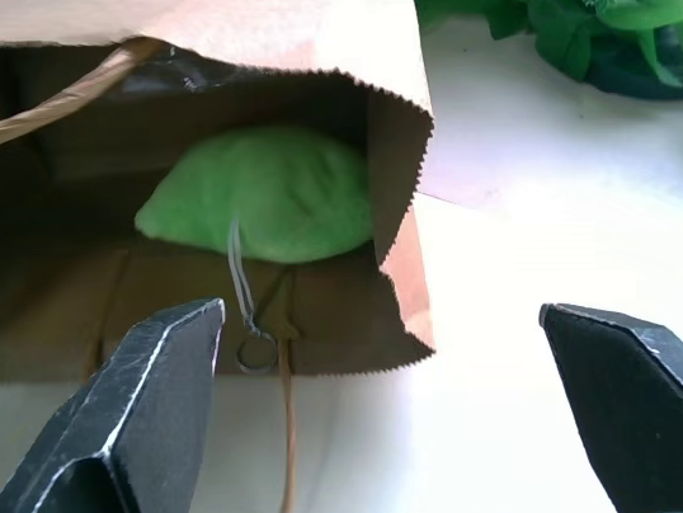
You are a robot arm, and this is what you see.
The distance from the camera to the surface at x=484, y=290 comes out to 0.22 m.
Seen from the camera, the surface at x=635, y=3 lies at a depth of 0.27 m.
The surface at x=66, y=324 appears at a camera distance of 0.20 m.
